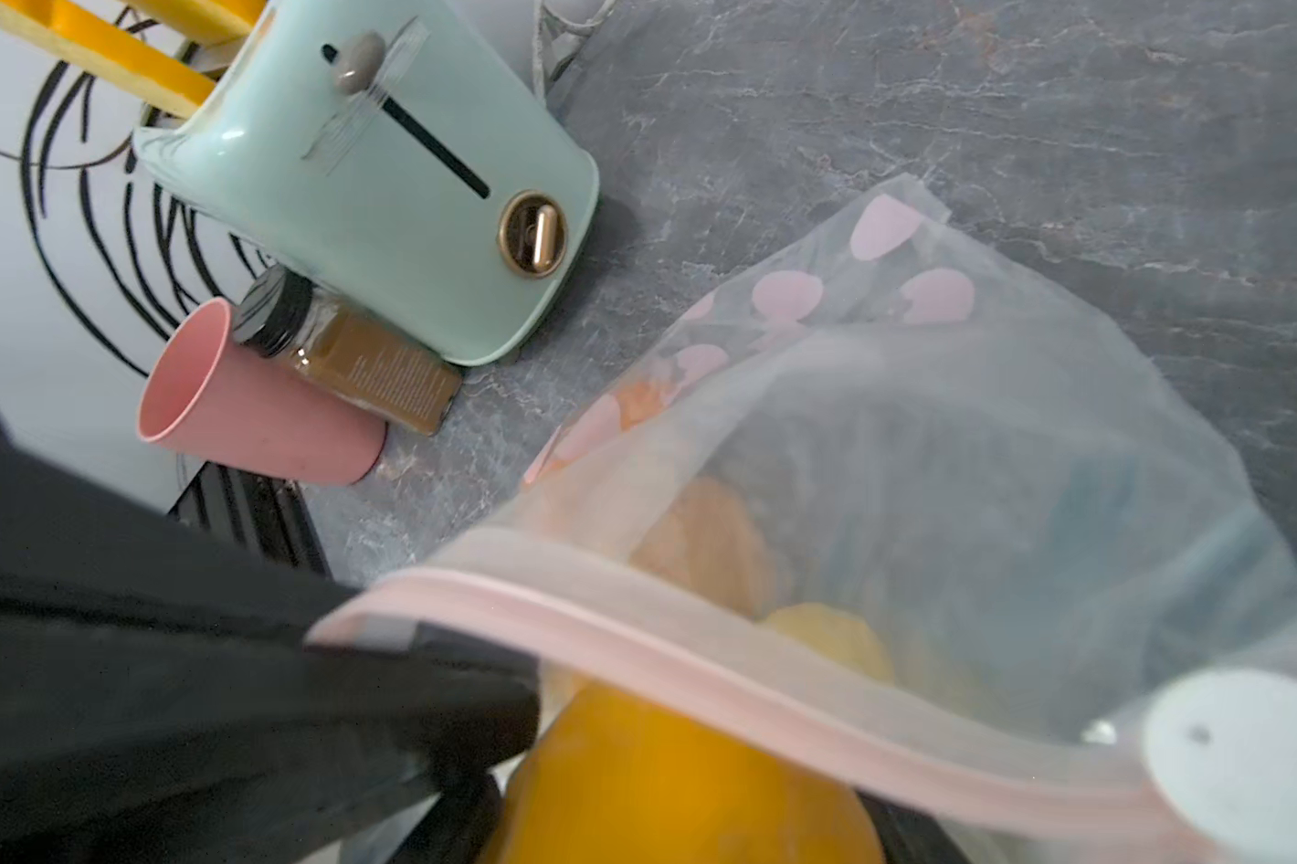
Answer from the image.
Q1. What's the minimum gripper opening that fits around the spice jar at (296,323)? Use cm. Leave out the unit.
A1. 4.1

